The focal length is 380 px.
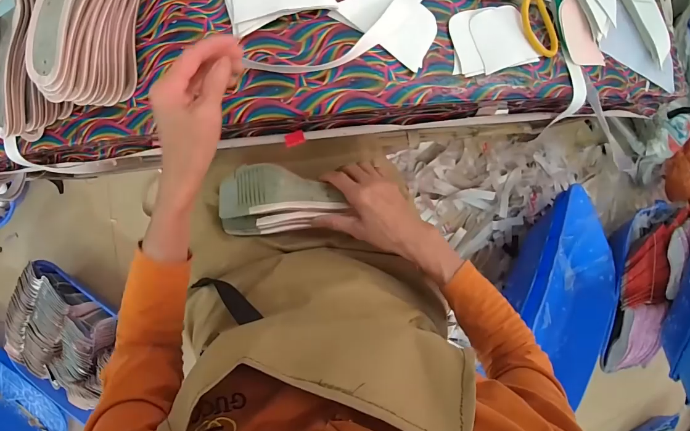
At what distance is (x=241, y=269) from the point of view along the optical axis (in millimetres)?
498

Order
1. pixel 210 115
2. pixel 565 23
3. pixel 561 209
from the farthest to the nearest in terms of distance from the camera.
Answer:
pixel 561 209 > pixel 565 23 > pixel 210 115

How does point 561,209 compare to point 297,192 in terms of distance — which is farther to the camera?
point 561,209

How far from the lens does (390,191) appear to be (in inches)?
18.23

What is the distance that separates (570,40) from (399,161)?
28.30 inches

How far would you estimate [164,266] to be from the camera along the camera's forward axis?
32.2 cm

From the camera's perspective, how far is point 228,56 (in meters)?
0.31

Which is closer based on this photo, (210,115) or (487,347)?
(210,115)

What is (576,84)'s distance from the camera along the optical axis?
0.43m

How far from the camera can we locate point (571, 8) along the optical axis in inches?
15.78

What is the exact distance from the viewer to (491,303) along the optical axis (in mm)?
419

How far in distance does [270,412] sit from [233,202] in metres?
0.32

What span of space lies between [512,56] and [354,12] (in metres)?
0.21

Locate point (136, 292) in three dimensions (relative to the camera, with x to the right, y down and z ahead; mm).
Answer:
(-202, 82, 330)

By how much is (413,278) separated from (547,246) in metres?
0.58

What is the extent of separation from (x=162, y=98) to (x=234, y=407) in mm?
248

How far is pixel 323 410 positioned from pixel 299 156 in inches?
14.92

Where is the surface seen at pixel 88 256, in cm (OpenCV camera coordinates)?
(-88.5, 17.1, 111.1)

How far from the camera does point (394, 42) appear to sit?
1.299 ft

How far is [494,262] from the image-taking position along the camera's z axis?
3.790ft

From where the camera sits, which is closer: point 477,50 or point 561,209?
point 477,50

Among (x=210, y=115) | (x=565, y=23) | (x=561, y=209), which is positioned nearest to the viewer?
(x=210, y=115)

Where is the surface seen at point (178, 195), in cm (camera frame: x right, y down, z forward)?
(-14.1, -1.6, 30.1)
